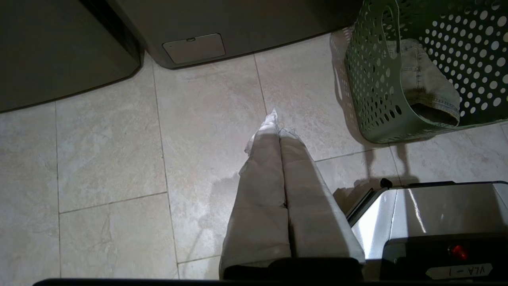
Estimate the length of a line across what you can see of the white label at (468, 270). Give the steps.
True span ≈ 11.3 cm
Edge pixels: (426, 274), (491, 269)
Apparent span = √((491 - 426)² + (274 - 269)²) = 65 px
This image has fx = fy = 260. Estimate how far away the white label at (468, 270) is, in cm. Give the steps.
Depth = focal length × true span / apparent span = 260 × 11.3 / 65 = 45.2 cm
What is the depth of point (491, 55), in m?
0.53
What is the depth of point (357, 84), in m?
0.66
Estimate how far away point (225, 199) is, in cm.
70.6
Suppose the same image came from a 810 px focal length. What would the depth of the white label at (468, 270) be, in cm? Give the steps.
Depth = focal length × true span / apparent span = 810 × 11.3 / 65 = 140.8 cm
